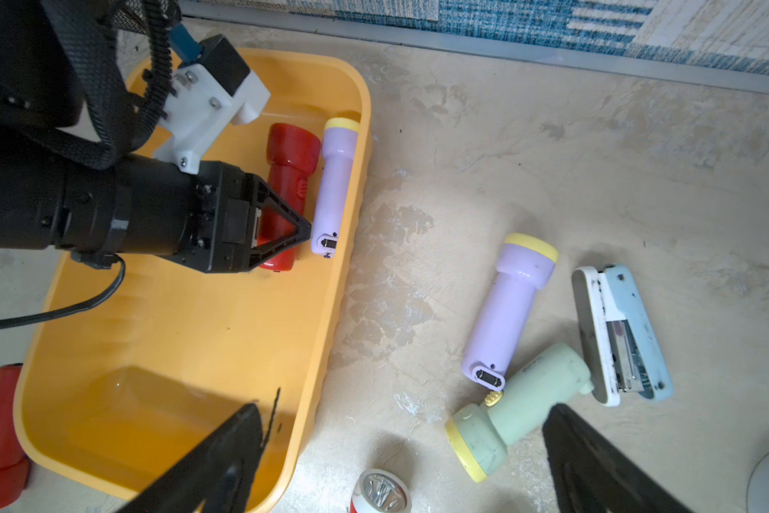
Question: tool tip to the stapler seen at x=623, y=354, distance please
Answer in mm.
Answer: 228 mm.

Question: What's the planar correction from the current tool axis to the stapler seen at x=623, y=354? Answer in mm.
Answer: 176 mm to the right, 83 mm down.

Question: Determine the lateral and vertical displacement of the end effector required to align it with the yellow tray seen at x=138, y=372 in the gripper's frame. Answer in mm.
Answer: 283 mm to the left, 150 mm down.

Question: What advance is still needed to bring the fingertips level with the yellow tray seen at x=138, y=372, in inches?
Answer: 6.3 in.

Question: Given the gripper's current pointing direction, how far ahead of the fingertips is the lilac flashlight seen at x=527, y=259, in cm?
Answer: 15.2 cm.

